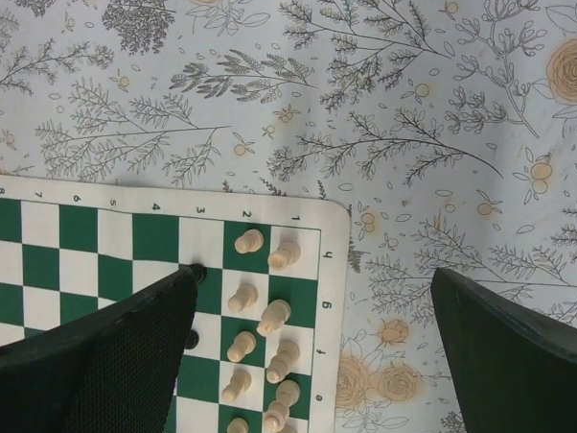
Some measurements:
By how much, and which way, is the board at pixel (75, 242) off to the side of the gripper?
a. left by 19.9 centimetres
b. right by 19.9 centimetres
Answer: a
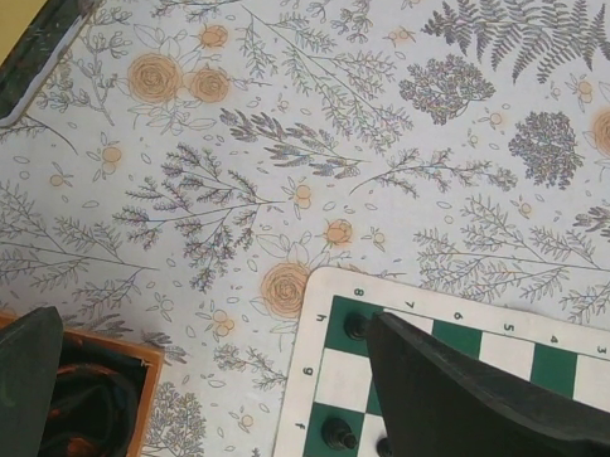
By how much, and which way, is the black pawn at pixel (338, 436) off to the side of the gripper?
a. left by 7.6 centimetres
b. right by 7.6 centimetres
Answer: b
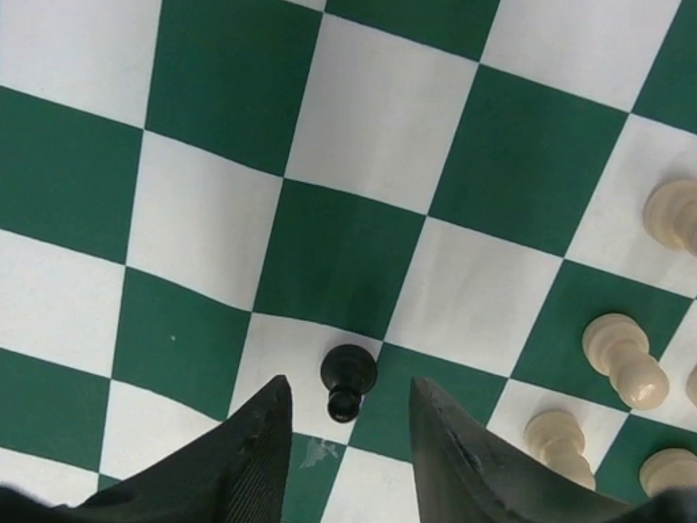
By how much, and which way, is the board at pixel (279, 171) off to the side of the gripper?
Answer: Left by 1.8 centimetres
